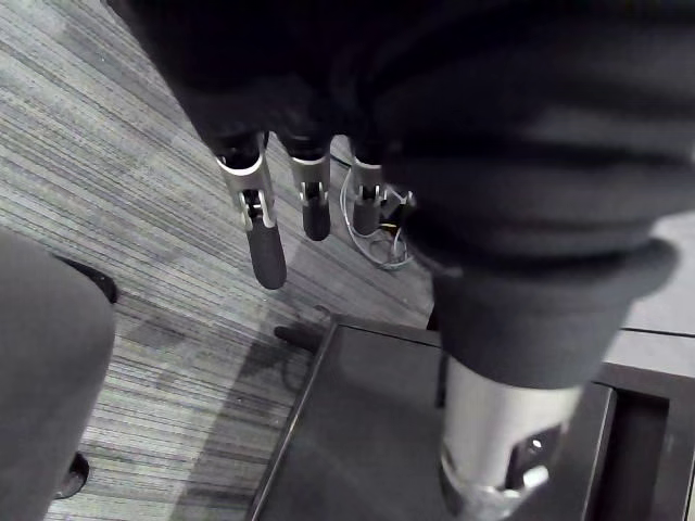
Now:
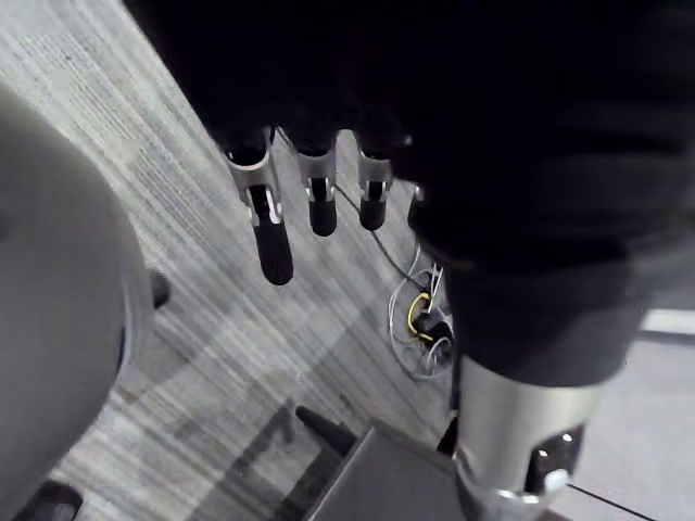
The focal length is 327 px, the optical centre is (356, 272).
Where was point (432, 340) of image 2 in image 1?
[396, 226]
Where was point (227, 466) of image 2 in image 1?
[222, 397]
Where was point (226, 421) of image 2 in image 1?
[204, 361]
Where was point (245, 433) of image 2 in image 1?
[230, 365]
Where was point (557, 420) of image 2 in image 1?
on the gripper
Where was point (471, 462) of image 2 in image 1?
on the gripper
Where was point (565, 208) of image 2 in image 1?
on the gripper
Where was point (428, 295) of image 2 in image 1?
hidden
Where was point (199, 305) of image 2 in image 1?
[122, 261]
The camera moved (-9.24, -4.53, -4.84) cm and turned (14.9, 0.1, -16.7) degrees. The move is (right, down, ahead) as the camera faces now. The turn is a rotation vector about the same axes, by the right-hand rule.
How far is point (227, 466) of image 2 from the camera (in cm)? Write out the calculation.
In image 1: (222, 397)
Lens distortion: small
Without the rotation = (222, 397) rotated by (-14.9, -0.1, 16.7) degrees = (156, 453)
Parallax in x = 156 − 227 = -71 px
Pixels from centre = 156 − 356 = -200 px
Depth = (focal length × move right − pixels from centre × move ahead) ÷ parallax = (327 × (-9.24) − (-200) × (-4.84)) ÷ (-71) = (-3021.48 − 968) ÷ (-71) = -3989.48 ÷ (-71) = 56.2 cm
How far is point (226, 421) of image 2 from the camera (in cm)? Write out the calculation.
In image 1: (204, 361)
Lens distortion: small
Without the rotation = (204, 361) rotated by (-14.9, -0.1, 16.7) degrees = (155, 405)
Parallax in x = 155 − 226 = -71 px
Pixels from centre = 155 − 356 = -201 px
Depth = (focal length × move right − pixels from centre × move ahead) ÷ parallax = (327 × (-9.24) − (-201) × (-4.84)) ÷ (-71) = (-3021.48 − 972.84) ÷ (-71) = -3994.32 ÷ (-71) = 56.3 cm
